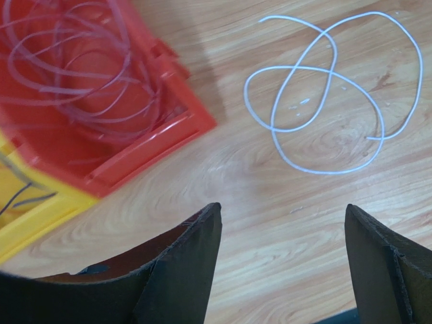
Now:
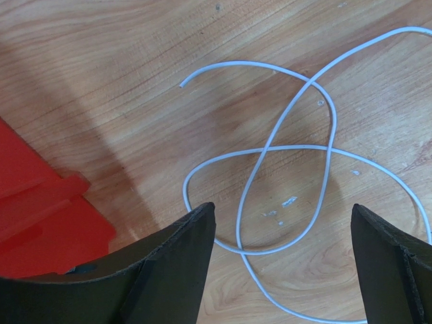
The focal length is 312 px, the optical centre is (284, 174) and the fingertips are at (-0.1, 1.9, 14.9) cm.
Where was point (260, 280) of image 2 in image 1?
[281, 149]
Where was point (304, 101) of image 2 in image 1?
[320, 44]
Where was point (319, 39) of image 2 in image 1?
[331, 12]
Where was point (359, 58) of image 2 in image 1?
[351, 25]
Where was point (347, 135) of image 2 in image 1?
[341, 66]
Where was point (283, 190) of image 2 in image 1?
[302, 94]
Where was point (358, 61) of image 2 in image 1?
[350, 27]
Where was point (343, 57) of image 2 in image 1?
[343, 21]
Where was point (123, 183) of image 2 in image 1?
[209, 78]
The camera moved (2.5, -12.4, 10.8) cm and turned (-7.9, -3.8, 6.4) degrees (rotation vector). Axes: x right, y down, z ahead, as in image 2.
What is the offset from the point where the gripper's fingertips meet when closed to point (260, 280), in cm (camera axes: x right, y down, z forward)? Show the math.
Match in image 1: (281, 149)
Lens distortion: small
Corrected for the turn = (281, 149) rotated by (7.9, 3.8, -6.4) degrees = (297, 104)
Shift in y = 104 - 280 = -176 px
Pixels from centre = 104 - 174 = -70 px
Depth = (focal length * move down - pixels from centre * move ahead) / shift = (312 * (-12.4) - (-70) * 10.8) / (-176) = (-3868.8 - (-756)) / (-176) = -3112.8 / (-176) = 17.7 cm
Right of the camera = (x - centre x) * depth / focal length = (260 - 284) * 17.7 / 312 = -1.4 cm
Down from the camera = (y - centre y) * depth / focal length = (280 - 174) * 17.7 / 312 = 6.0 cm
From the fingertips = (right, down, depth) - fingertips = (-1.4, 6.0, 17.7) - (-0.1, 1.9, 14.9) = (-1.3, 4.1, 2.8) cm
Would the fingertips close on that exact spot? no
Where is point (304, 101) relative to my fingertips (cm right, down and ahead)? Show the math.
Match in image 1: (320, 44)
Lens distortion: small
Corrected for the turn = (320, 44) rotated by (7.9, 3.8, -6.4) degrees = (326, -16)
Shift in y = -16 - 101 = -117 px
Pixels from centre = -16 - 174 = -190 px
Depth = (focal length * move down - pixels from centre * move ahead) / shift = (312 * (-12.4) - (-190) * 10.8) / (-117) = (-3868.8 - (-2052)) / (-117) = -1816.8 / (-117) = 15.5 cm
Right of the camera = (x - centre x) * depth / focal length = (304 - 284) * 15.5 / 312 = 1.0 cm
Down from the camera = (y - centre y) * depth / focal length = (101 - 174) * 15.5 / 312 = -3.6 cm
From the fingertips = (right, down, depth) - fingertips = (1.0, -3.6, 15.5) - (-0.1, 1.9, 14.9) = (1.1, -5.5, 0.6) cm
Would the fingertips close on that exact spot? no
